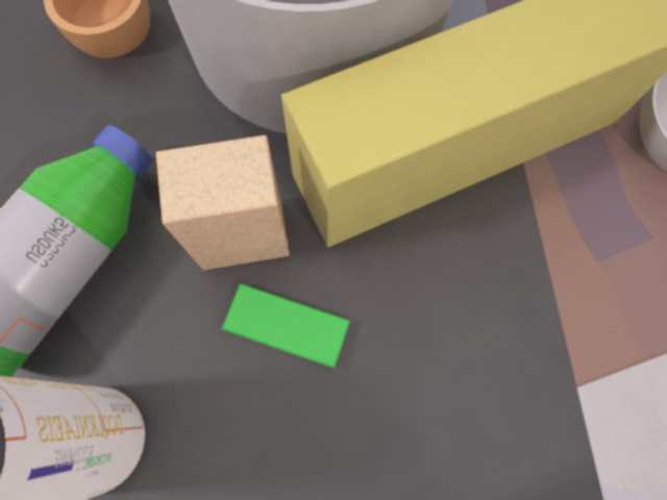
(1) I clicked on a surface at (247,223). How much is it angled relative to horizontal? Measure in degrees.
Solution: Roughly 90 deg
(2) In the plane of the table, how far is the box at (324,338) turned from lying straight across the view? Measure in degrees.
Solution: Roughly 19 deg
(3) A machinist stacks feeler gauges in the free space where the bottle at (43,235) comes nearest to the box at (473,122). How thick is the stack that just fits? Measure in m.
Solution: Roughly 0.077 meters
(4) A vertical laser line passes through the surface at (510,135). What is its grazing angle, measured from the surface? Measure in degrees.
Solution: Roughly 0 deg
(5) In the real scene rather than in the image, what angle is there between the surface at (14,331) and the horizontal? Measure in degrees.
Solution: Roughly 62 deg
